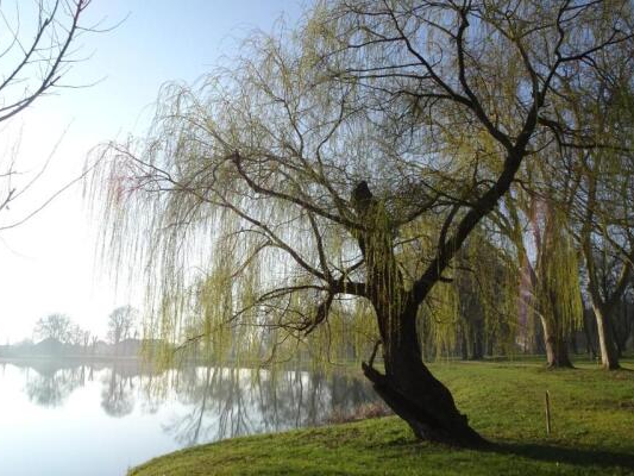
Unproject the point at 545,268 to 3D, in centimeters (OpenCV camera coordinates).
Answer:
(259, 34, 592)

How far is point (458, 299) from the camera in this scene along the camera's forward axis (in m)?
6.37

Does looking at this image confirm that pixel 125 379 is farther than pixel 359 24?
Yes

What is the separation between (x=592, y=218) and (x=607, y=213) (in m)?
0.31

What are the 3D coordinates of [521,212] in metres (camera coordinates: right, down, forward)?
(2.31, -0.29, 5.88)

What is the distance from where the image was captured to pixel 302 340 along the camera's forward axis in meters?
6.08

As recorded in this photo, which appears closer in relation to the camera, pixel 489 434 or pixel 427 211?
pixel 427 211

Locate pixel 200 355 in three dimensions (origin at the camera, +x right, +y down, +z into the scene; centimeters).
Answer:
(-118, 119, 523)

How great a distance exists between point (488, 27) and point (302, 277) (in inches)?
127

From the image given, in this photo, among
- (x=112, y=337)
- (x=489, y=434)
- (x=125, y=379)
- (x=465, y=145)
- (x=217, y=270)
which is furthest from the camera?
(x=125, y=379)

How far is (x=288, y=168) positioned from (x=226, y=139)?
722 millimetres

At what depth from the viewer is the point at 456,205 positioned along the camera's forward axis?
5.46 metres

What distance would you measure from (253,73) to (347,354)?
374cm

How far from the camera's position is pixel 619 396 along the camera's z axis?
11249 millimetres

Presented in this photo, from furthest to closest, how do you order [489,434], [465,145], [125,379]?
[125,379]
[489,434]
[465,145]

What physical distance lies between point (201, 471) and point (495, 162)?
17.7 feet

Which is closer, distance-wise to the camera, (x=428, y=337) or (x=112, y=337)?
(x=428, y=337)

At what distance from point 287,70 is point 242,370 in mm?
3395

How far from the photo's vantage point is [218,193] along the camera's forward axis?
513cm

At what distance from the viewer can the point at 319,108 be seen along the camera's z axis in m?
5.79

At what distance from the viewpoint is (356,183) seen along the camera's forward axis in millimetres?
5676

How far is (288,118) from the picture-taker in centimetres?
579

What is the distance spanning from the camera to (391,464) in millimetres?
5887
